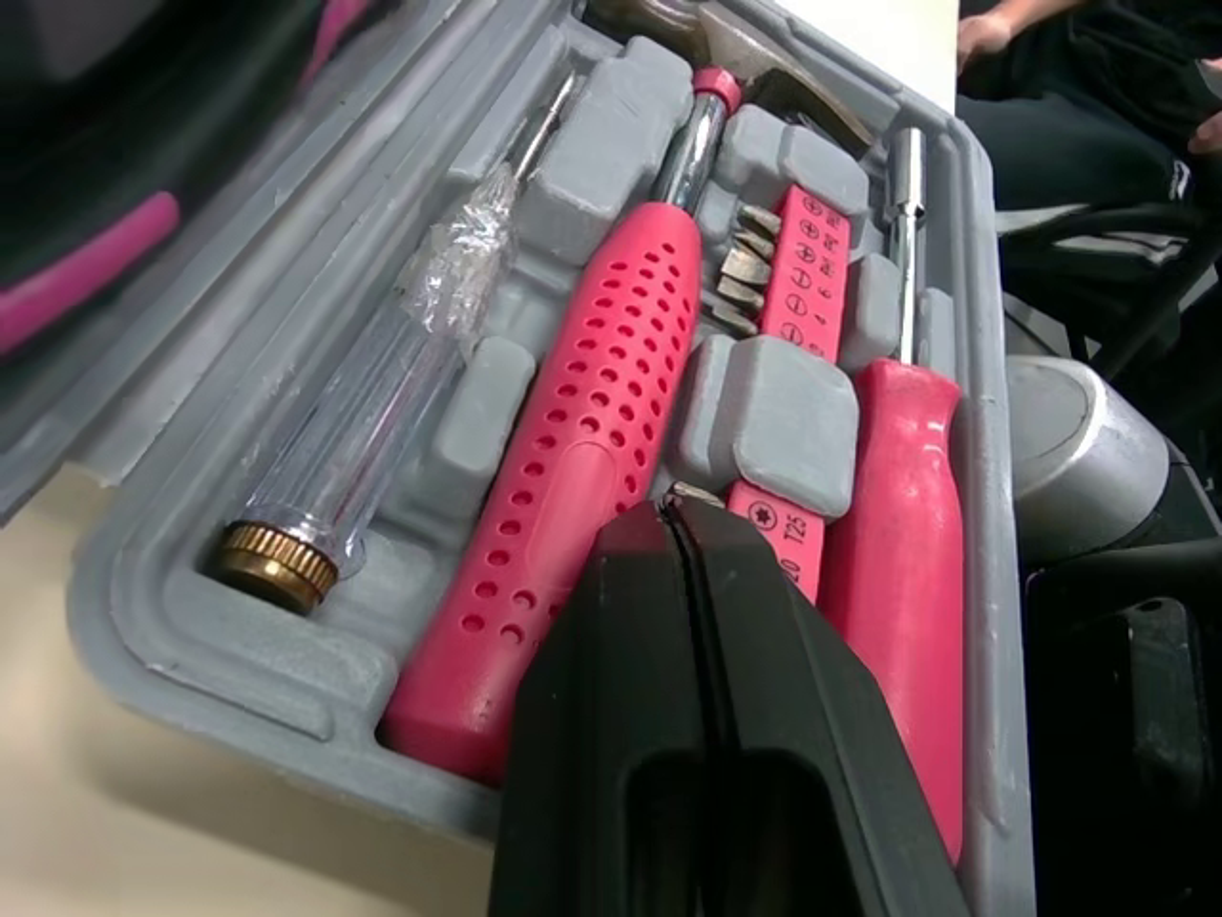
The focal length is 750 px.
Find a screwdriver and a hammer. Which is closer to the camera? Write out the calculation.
Screwdriver: pixel (579, 463), depth ≈ 10.0 cm
Hammer: pixel (718, 37), depth ≈ 17.3 cm
Comparison: 10.0 < 17.3
Answer: screwdriver
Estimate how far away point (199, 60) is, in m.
0.102
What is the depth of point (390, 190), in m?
0.113
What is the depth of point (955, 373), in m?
0.147
